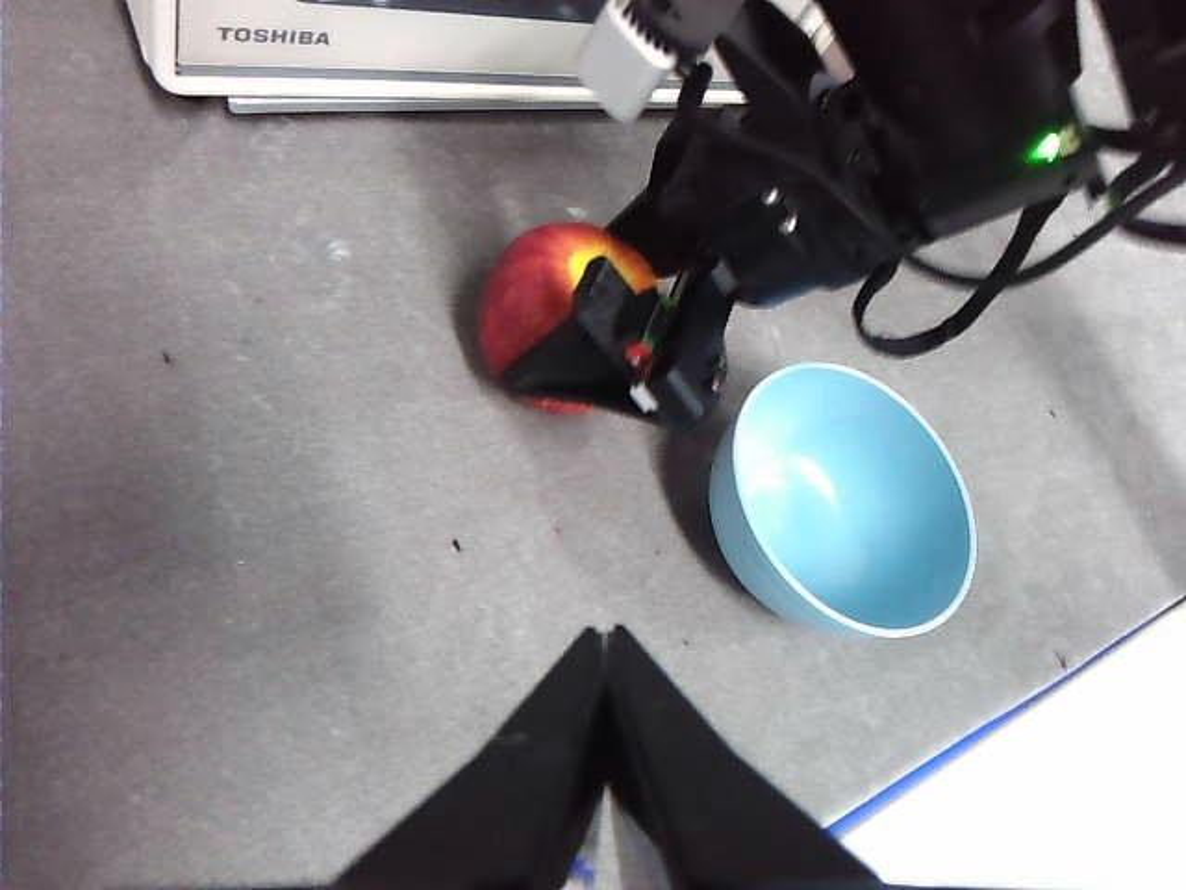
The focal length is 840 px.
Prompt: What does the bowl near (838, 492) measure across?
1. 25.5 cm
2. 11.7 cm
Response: 2. 11.7 cm

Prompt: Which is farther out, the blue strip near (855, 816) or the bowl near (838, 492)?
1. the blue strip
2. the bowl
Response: 2. the bowl

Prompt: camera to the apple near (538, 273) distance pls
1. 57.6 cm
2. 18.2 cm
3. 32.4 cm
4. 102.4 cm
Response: 3. 32.4 cm

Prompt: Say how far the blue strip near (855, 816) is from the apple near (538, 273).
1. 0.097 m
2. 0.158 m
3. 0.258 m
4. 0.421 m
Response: 3. 0.258 m

